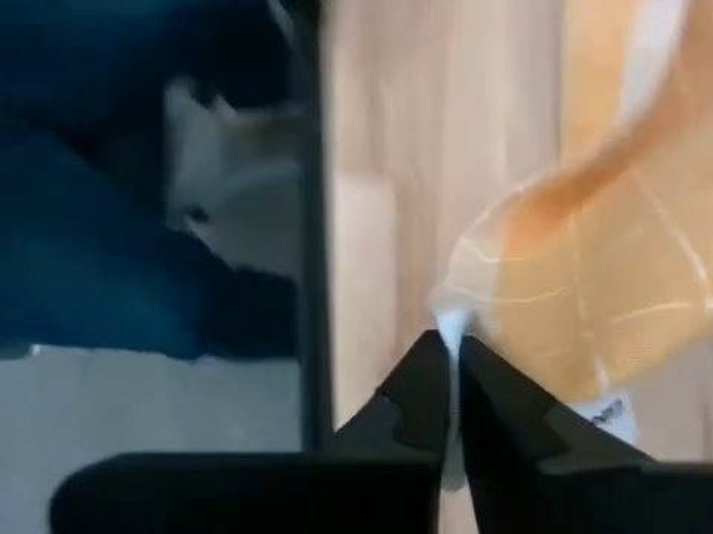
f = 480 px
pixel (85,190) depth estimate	63.8 cm
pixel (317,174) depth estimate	26.9 cm
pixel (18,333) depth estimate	60.2 cm
